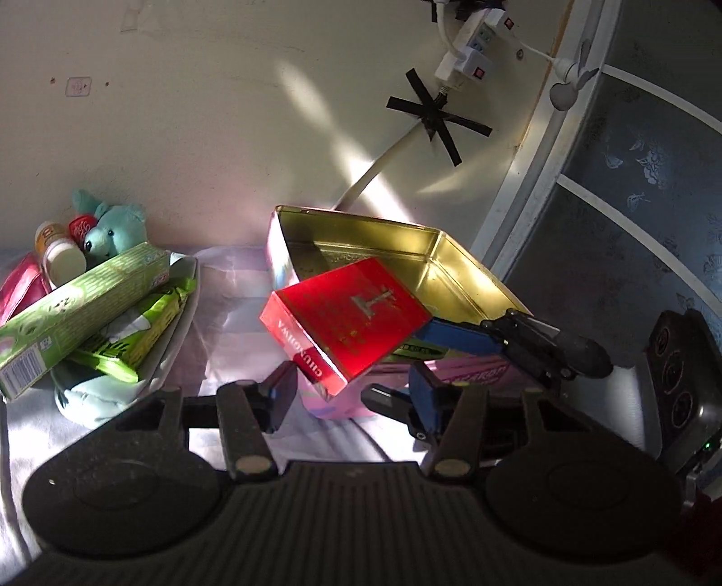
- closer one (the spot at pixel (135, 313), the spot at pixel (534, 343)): spot at pixel (534, 343)
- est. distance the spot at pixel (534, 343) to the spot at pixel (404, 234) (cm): 40
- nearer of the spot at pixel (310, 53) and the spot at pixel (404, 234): spot at pixel (310, 53)
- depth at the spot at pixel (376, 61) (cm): 38
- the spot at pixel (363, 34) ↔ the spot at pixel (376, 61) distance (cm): 5
